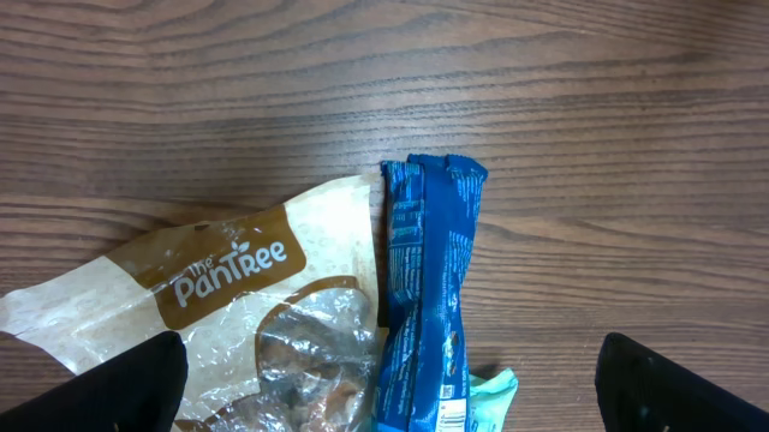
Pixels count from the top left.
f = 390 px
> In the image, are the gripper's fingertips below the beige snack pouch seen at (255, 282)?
yes
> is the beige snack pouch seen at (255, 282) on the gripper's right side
no
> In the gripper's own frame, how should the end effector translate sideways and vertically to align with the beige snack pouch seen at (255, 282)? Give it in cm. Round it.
6 cm to the left, then 4 cm down
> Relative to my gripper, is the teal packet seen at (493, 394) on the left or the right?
right
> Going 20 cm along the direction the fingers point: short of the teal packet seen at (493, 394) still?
no
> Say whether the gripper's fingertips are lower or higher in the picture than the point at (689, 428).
higher
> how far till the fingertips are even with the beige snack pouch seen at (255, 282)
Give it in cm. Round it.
8 cm
